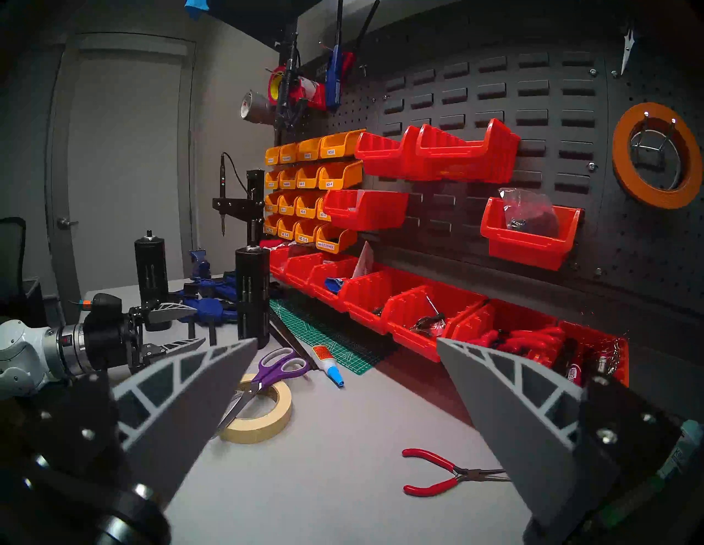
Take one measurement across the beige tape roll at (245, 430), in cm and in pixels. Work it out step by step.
Actual size ~ 9.3 cm
Edge pixels: (237, 443), (291, 394)
Apparent size = sqrt((291 - 237)**2 + (443 - 394)**2) = 73 px
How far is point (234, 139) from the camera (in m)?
1.50
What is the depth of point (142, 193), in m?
1.86
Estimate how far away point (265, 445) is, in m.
0.31
